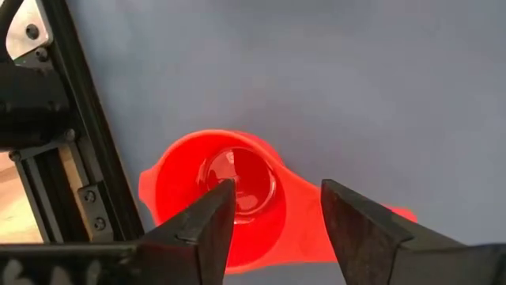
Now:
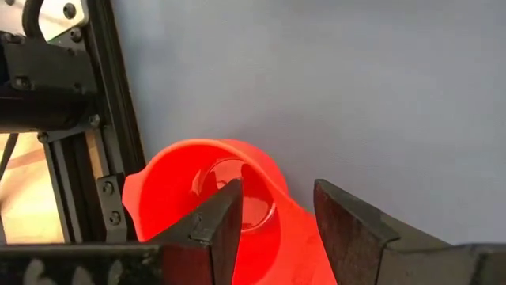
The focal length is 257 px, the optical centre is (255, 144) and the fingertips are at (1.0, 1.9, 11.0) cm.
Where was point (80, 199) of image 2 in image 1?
[59, 210]
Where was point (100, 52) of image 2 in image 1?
[68, 69]
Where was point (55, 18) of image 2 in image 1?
[16, 37]
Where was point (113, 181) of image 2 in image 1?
[94, 190]
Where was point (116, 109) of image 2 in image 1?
[89, 121]
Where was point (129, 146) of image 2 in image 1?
[105, 155]
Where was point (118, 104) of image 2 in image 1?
[90, 117]
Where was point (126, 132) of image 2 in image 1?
[101, 142]
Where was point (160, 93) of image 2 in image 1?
[131, 102]
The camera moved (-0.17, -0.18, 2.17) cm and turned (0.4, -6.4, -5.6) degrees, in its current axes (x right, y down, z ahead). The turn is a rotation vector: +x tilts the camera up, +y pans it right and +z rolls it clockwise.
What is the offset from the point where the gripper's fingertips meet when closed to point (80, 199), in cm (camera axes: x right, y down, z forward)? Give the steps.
Same point in image 1: (59, 210)
Lens distortion: small
Corrected for the turn = (59, 210) rotated by (-0.4, 6.4, 5.6) degrees = (96, 190)
Disparity in x = 96 - 80 = 16 px
Pixels from centre = 96 - 255 = -159 px
Depth = (focal length * move right - pixels from centre * move ahead) / disparity = (257 * (-0.17) - (-159) * 2.17) / 16 = (-43.69 - (-345.03)) / 16 = 301.34 / 16 = 18.8 cm
Right of the camera: about -13.0 cm
Down from the camera: about 4.0 cm
Offset = (right, down, depth) - fingertips = (-13.0, 4.0, 18.8) - (1.0, 1.9, 11.0) = (-14.0, 2.1, 7.8) cm
Would closing now pinch that exact spot? no
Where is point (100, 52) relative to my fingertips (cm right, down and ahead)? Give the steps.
Same point in image 1: (68, 69)
Lens distortion: small
Corrected for the turn = (68, 69) rotated by (-0.4, 6.4, 5.6) degrees = (116, 61)
Disparity in x = 116 - 100 = 16 px
Pixels from centre = 116 - 255 = -139 px
Depth = (focal length * move right - pixels from centre * move ahead) / disparity = (257 * (-0.17) - (-139) * 2.17) / 16 = (-43.69 - (-301.63)) / 16 = 257.94 / 16 = 16.1 cm
Right of the camera = (x - centre x) * depth / focal length = (100 - 255) * 16.1 / 257 = -9.7 cm
Down from the camera = (y - centre y) * depth / focal length = (52 - 144) * 16.1 / 257 = -5.8 cm
Offset = (right, down, depth) - fingertips = (-9.7, -5.8, 16.1) - (1.0, 1.9, 11.0) = (-10.7, -7.7, 5.1) cm
Would closing now pinch that exact spot? no
